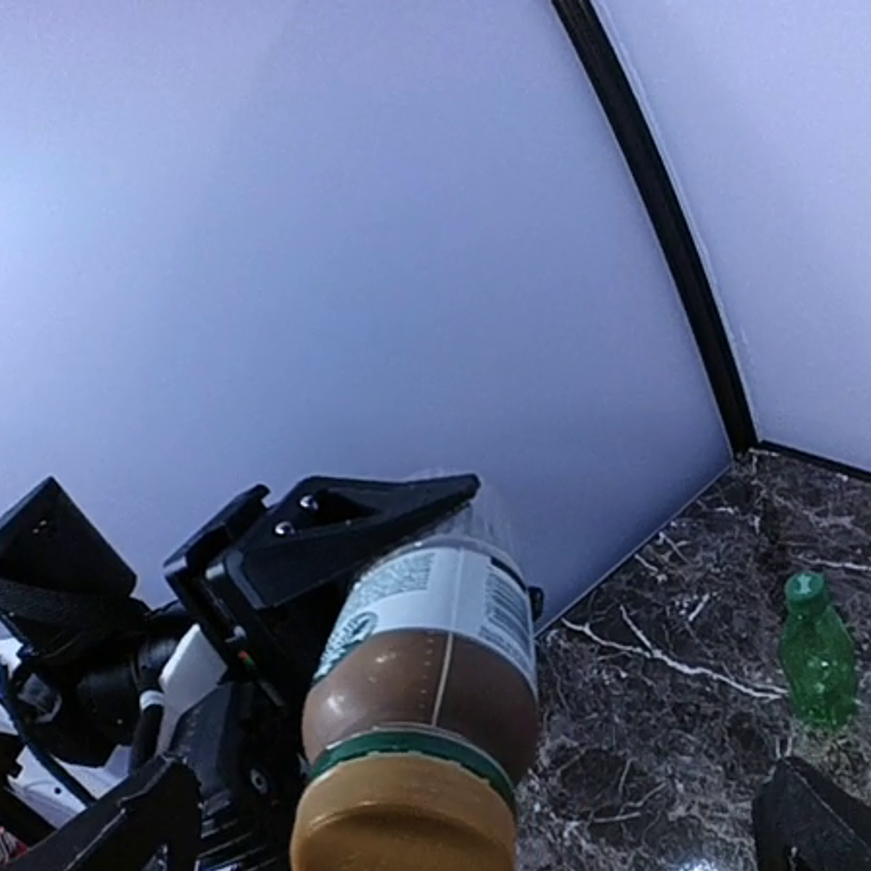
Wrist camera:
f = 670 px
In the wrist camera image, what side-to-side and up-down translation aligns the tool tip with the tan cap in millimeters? left 12 / down 3
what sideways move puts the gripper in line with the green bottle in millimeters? right 247
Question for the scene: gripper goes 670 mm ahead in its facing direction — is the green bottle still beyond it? no
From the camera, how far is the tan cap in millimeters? 91
